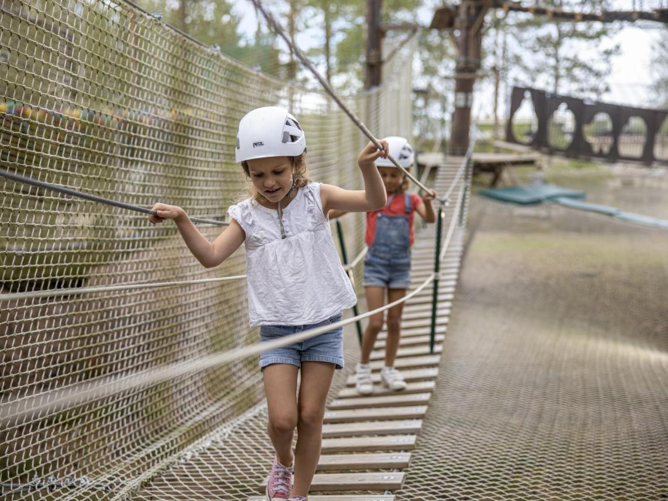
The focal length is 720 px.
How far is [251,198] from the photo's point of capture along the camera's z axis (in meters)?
2.00

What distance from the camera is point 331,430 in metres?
3.04

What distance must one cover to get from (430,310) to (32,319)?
2725 millimetres

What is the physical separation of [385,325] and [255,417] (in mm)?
1361

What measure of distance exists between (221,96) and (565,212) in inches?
366

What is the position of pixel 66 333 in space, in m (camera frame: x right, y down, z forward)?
(-1.01, 0.31, 2.71)

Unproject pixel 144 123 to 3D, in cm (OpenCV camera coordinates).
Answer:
(-78, -53, 295)

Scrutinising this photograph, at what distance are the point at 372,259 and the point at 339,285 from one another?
1.34 m

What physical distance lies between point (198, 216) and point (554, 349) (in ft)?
8.07

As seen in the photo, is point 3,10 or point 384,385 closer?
point 3,10

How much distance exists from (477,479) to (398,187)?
4.43 ft

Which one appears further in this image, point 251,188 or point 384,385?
point 384,385

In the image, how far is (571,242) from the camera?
358 inches

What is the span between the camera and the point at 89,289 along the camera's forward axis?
153cm

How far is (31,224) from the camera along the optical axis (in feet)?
7.22

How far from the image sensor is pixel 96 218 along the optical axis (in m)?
3.22

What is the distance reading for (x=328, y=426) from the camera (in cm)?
309

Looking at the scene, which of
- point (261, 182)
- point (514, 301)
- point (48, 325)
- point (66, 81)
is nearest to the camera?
point (261, 182)

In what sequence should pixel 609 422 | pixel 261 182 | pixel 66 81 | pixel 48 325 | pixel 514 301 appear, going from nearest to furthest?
pixel 261 182
pixel 66 81
pixel 609 422
pixel 48 325
pixel 514 301

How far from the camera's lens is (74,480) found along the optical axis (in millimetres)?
2386

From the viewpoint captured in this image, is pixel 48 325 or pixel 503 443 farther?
pixel 48 325

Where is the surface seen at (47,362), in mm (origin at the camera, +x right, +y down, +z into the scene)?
(-1647, 641, 4102)

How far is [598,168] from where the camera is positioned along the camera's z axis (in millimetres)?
19417
